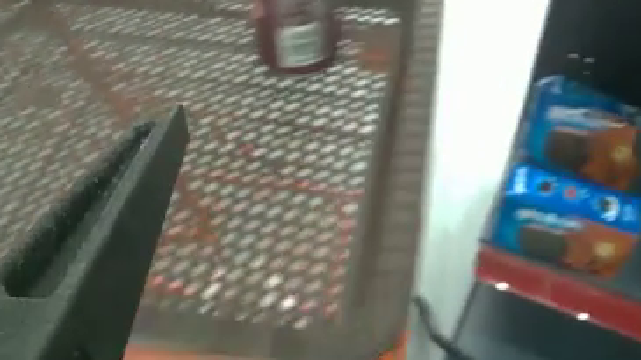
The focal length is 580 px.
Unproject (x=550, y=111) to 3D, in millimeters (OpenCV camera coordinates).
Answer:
(276, -83, 666)

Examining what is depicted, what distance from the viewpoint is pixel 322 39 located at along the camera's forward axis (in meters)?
0.397

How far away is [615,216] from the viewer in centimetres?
55.2

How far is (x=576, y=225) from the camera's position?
56.6cm

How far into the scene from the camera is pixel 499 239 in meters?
0.633

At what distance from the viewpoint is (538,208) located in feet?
1.881

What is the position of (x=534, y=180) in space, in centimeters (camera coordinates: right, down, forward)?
(22.4, -0.1, 58.4)

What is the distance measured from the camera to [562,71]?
27.48 inches

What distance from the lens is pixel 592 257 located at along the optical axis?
0.587m

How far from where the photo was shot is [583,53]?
67.5 cm

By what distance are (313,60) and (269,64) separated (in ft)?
0.104

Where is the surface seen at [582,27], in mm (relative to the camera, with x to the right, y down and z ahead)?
(317, -185, 666)

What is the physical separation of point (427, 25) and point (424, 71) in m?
0.043

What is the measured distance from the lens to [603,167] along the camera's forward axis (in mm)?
659
